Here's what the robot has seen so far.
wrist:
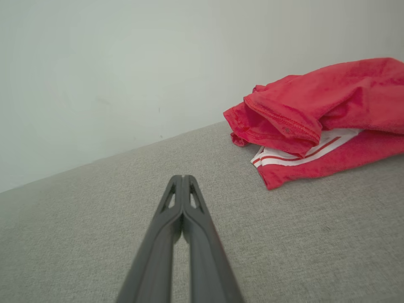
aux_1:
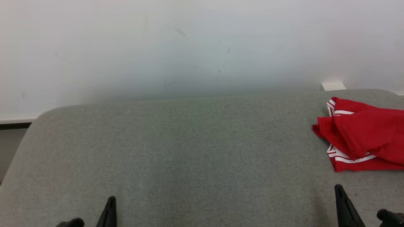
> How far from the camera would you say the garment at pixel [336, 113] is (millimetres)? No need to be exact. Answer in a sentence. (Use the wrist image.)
The depth of the garment at pixel [336, 113] is 211 millimeters.
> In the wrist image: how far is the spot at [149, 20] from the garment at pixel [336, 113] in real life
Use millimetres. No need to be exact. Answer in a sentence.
The spot at [149, 20] lies at a distance from the garment at pixel [336, 113] of about 525 millimeters.
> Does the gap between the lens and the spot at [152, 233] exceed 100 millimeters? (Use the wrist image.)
no
